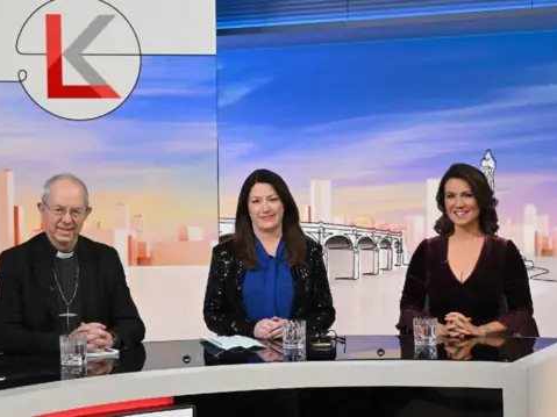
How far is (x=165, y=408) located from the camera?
2.29m

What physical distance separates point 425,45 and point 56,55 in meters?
2.46

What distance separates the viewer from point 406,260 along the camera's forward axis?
536 centimetres

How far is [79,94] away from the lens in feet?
12.0

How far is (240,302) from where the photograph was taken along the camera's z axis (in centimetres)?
313

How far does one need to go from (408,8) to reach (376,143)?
839 millimetres

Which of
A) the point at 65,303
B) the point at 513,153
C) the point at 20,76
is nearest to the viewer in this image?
the point at 65,303

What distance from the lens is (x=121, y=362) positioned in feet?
7.90

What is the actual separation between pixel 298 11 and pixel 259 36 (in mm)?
277

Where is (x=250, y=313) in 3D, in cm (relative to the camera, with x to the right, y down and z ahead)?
(-10, 38, 314)

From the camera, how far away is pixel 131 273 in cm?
390

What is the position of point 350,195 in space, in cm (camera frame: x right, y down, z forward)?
(45, -8, 535)

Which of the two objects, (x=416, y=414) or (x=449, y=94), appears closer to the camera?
(x=416, y=414)

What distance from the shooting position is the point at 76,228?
3.12 m

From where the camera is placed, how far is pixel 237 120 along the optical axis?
5335 millimetres

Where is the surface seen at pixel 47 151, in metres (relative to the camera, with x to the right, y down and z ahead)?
(-1.01, -0.25, 3.70)

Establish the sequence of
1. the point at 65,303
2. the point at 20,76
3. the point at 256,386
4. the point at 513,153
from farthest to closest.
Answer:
the point at 513,153, the point at 20,76, the point at 65,303, the point at 256,386

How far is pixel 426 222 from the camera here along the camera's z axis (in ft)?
17.5

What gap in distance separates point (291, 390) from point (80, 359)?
0.60 m

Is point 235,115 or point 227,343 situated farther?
point 235,115

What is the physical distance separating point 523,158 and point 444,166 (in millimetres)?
459

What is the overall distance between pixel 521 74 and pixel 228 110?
5.80 feet

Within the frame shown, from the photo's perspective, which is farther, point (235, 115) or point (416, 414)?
point (235, 115)
